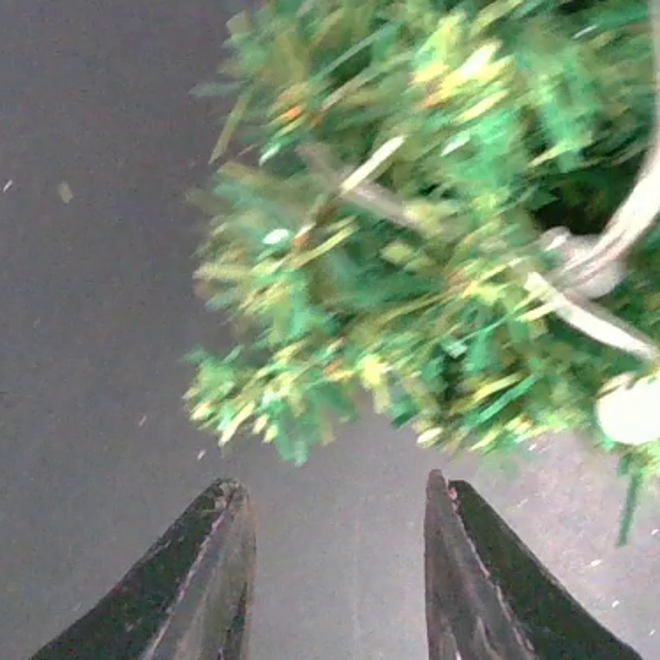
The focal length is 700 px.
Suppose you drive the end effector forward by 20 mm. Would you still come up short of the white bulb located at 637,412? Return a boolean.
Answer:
true
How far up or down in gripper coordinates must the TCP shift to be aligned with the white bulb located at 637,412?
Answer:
21 mm down
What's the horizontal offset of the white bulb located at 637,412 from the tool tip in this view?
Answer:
64 mm right
